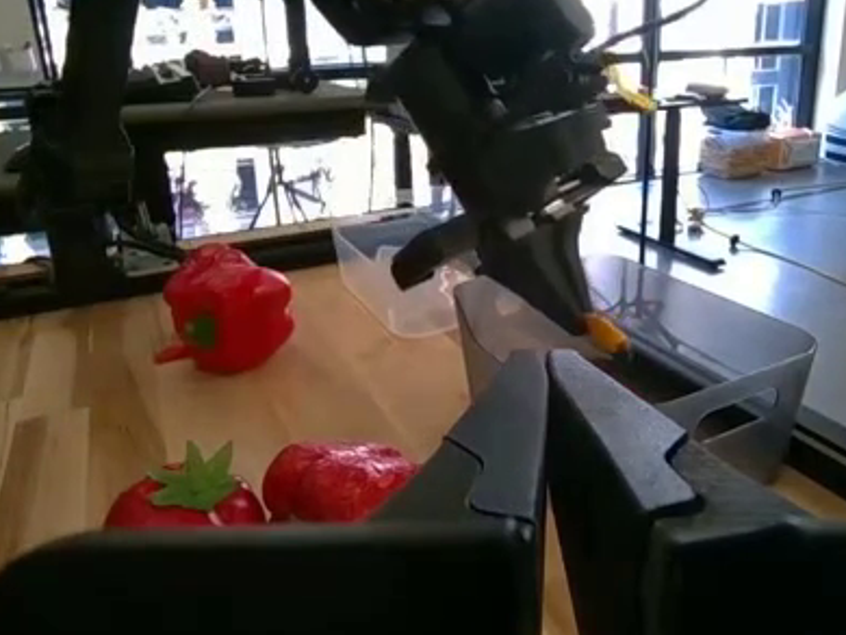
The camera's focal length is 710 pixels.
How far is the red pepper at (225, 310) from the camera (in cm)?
53.1
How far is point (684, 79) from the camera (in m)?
4.383
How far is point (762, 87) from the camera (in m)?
4.654
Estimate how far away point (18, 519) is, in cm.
37.4
